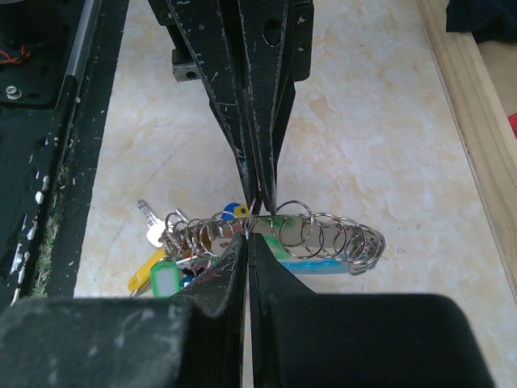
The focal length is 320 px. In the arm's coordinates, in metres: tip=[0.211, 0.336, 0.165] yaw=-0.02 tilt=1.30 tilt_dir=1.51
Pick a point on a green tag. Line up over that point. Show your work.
Green tag: pixel (164, 270)
Spot straight below the gripper: (222, 287)
Gap right in the picture: about -0.048 m
Gap up in the picture: about 0.005 m
Picture right, in the arm's axes = (cos(yaw), sin(yaw)) = (cos(-0.02), sin(-0.02)) = (1.000, -0.020)
Picture up, in the arm's axes = (-sin(yaw), cos(yaw)) = (0.020, 1.000)
Move = gap right * picture right + gap up * picture up = -0.048 * (1.000, -0.020) + 0.005 * (0.020, 1.000) = (-0.048, 0.006) m
Target = tip + move = (0.211, 0.336) + (-0.048, 0.006) = (0.163, 0.342) m
Length of the move = sqrt((-0.048)^2 + 0.006^2) = 0.048 m
Lined up already (within 0.02 m)? 0.048 >= 0.02, so no
